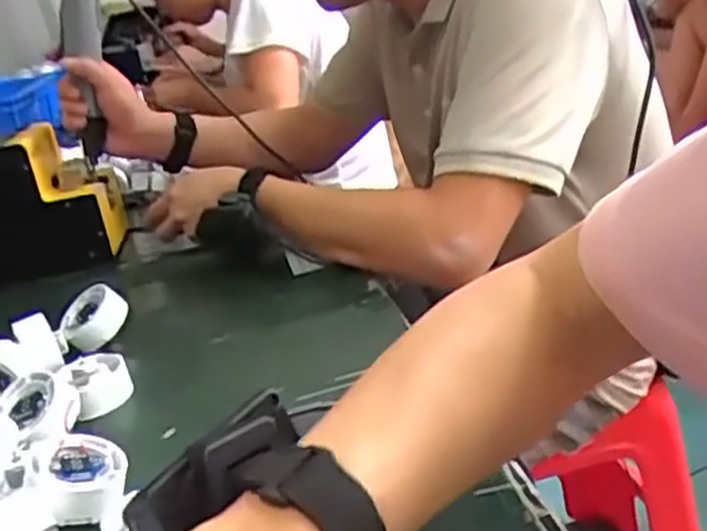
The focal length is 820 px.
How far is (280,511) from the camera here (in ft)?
0.85

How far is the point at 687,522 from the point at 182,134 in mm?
778

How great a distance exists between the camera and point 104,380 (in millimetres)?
566

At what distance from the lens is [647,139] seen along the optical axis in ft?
2.55

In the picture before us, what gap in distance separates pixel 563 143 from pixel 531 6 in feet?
0.39

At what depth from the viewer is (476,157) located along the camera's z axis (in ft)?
2.19

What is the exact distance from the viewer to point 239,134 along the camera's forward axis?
3.247ft

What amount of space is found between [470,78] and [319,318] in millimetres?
240

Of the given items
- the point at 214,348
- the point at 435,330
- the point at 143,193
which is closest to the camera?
the point at 435,330

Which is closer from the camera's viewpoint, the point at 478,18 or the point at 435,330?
the point at 435,330

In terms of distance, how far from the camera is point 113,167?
1.01 m

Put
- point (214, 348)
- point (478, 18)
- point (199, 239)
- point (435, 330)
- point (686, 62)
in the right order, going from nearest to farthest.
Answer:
point (435, 330) → point (214, 348) → point (478, 18) → point (199, 239) → point (686, 62)

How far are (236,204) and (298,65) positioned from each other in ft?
2.81

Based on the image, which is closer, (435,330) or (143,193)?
(435,330)

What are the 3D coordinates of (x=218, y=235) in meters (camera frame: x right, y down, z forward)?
(-0.129, -0.029, 0.779)

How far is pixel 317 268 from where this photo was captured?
2.399 ft

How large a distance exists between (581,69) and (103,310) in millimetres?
448

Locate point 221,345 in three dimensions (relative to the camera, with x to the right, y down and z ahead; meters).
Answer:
(-0.103, 0.063, 0.636)

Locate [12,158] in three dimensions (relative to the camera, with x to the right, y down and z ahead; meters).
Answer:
(-0.342, -0.107, 0.812)

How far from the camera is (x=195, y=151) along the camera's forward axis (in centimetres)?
100.5

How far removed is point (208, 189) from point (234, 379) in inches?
9.75

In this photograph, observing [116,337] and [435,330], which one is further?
[116,337]

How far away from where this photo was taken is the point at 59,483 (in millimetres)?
432
